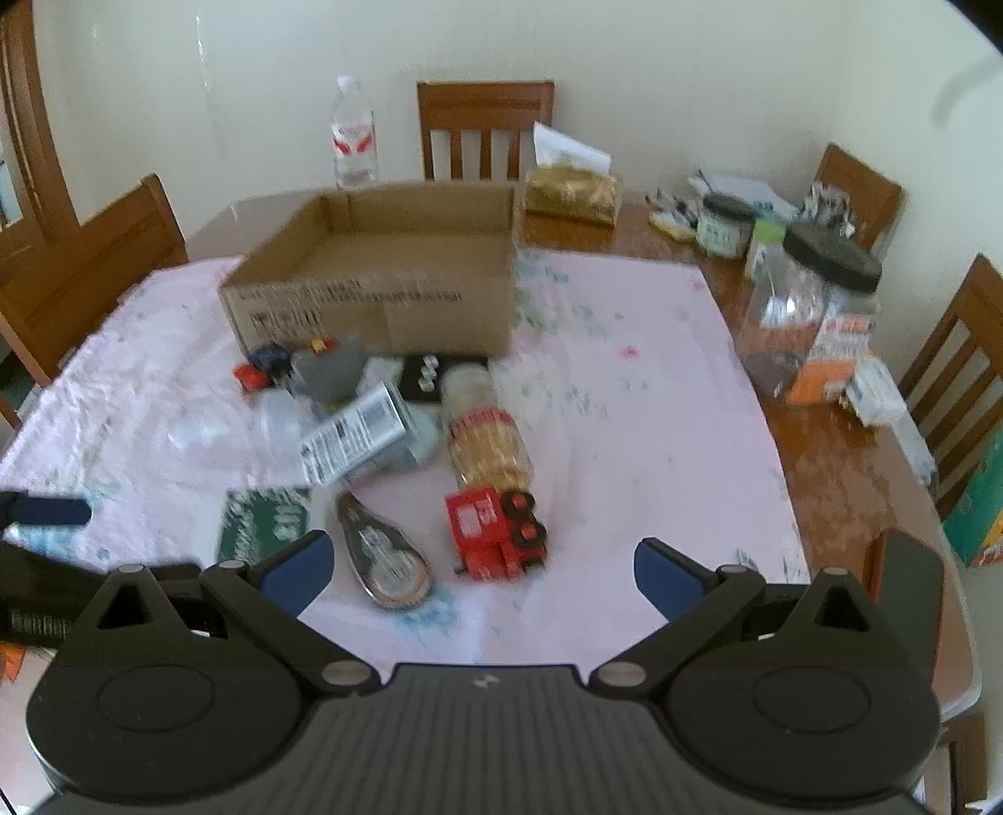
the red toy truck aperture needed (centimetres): 4.9
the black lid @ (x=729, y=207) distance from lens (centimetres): 48.2
